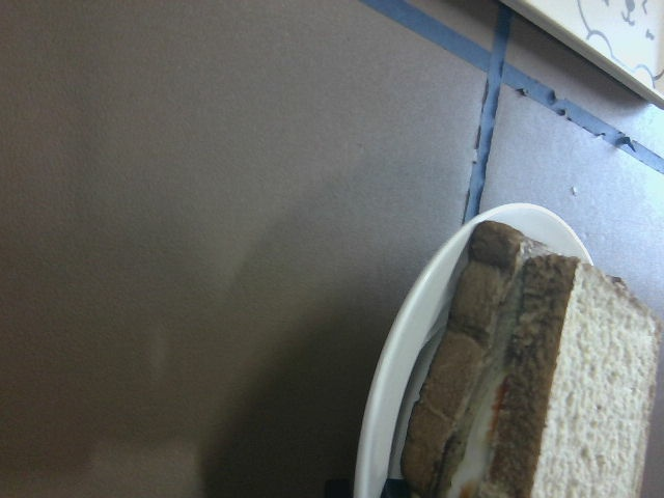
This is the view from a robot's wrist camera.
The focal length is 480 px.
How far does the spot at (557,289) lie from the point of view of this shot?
14.4 cm
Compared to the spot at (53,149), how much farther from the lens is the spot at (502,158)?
10.2 cm
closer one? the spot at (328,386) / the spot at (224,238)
the spot at (224,238)
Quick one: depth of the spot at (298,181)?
17.3 cm
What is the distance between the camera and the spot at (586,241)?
28.0 cm
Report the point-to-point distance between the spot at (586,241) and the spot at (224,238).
22.0 cm
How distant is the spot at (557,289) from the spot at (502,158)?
10.7 cm
